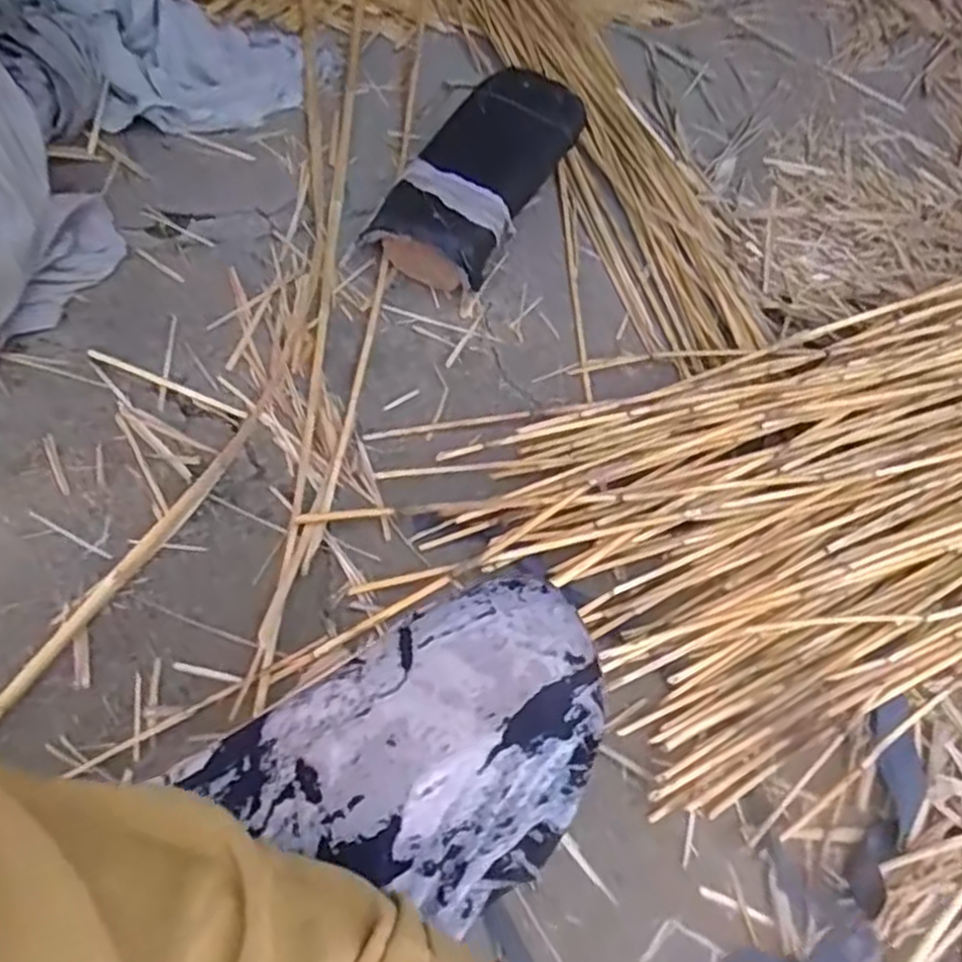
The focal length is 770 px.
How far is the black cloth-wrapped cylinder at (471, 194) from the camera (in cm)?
110.0
